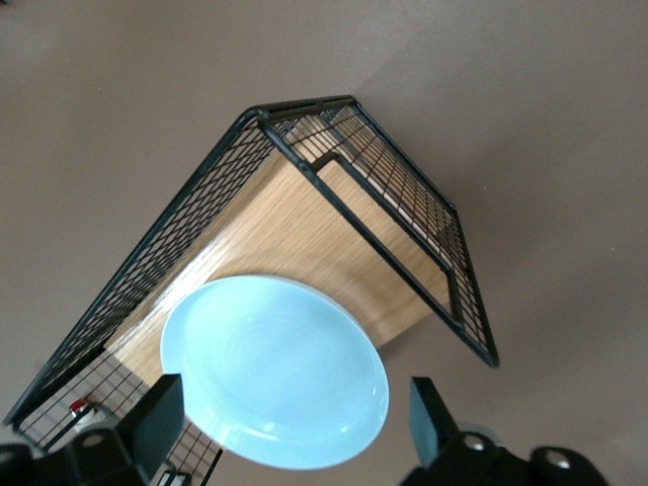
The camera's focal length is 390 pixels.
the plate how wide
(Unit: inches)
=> about 6.9 in
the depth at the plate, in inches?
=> about 12.1 in
